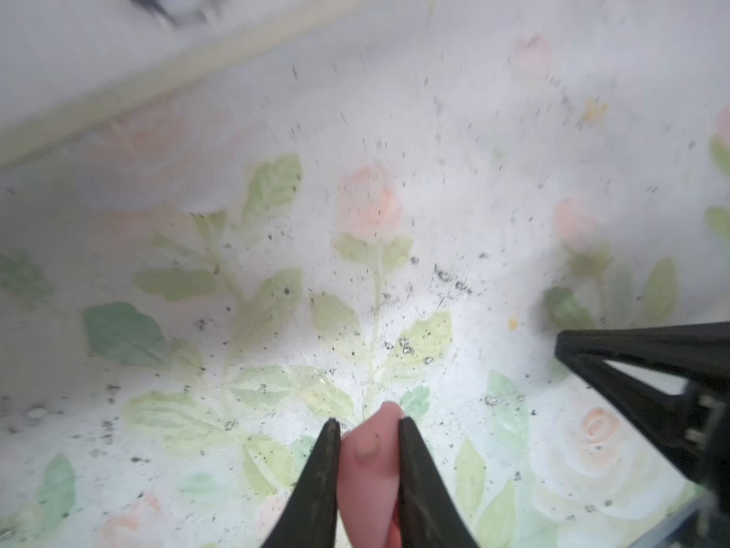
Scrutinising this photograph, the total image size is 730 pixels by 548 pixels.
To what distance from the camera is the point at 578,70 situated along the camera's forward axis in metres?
0.239

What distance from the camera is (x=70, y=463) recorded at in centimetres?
17.3

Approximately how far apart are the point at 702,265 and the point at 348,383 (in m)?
0.300

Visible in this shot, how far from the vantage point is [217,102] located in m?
0.195

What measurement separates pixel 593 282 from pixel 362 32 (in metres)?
0.241

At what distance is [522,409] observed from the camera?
215mm

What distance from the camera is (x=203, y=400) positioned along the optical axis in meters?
0.184

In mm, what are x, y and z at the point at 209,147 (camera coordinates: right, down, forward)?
(-98, -74, 192)

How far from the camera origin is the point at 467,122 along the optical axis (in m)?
0.221

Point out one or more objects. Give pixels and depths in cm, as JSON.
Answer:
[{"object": "pink pig", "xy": [368, 474], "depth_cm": 8.5}]

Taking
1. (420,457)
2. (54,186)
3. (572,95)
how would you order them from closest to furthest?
(420,457), (54,186), (572,95)

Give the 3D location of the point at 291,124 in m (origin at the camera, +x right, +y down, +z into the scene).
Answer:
(-0.048, -0.093, 0.201)

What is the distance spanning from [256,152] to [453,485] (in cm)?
24.0

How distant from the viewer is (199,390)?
18.4 cm

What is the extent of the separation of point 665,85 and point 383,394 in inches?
13.20

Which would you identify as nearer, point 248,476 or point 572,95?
point 248,476

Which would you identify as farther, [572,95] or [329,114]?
[572,95]

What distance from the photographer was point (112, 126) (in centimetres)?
18.5
